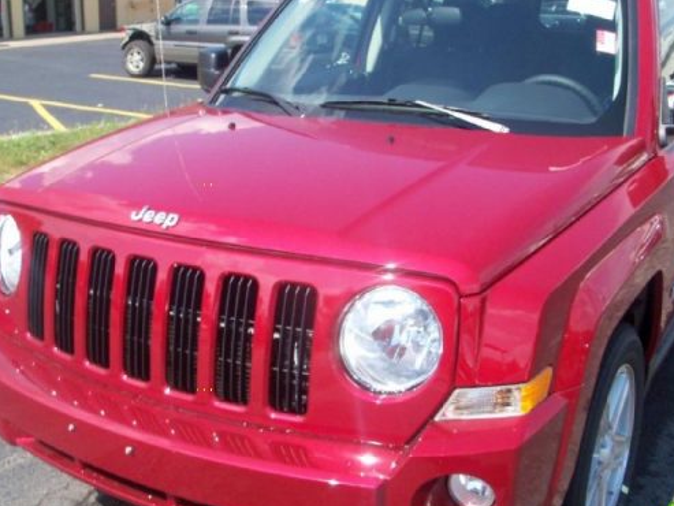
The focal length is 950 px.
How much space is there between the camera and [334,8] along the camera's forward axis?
4.39 m

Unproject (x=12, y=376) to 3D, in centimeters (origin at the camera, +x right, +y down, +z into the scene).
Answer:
(-100, 38, 297)

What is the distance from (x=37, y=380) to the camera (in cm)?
293

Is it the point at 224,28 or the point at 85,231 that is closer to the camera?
the point at 85,231

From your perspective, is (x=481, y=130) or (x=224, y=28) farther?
(x=224, y=28)

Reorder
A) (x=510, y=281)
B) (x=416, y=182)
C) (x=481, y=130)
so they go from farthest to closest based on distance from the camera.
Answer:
1. (x=481, y=130)
2. (x=416, y=182)
3. (x=510, y=281)

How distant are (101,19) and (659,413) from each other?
1215 inches

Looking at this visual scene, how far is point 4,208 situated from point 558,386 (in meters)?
1.82

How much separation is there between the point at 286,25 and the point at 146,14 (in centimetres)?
3146

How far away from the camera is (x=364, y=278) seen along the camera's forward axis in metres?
2.39

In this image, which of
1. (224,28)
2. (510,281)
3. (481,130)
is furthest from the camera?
(224,28)

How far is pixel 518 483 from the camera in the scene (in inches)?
92.1

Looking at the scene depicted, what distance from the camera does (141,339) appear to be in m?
2.69

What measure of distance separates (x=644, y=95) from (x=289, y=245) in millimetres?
1722

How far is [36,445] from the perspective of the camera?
2984mm

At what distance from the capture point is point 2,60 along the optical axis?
22.3m

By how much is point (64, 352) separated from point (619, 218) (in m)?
1.75

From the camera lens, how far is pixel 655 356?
3.51 meters

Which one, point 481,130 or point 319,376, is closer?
point 319,376

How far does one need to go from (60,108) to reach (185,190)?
12.5m

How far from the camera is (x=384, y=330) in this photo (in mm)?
2401

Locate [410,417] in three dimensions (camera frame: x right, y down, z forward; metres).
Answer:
(0.18, 0.41, 2.37)

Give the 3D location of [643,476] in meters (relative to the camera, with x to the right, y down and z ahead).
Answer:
(1.20, 0.87, 3.70)
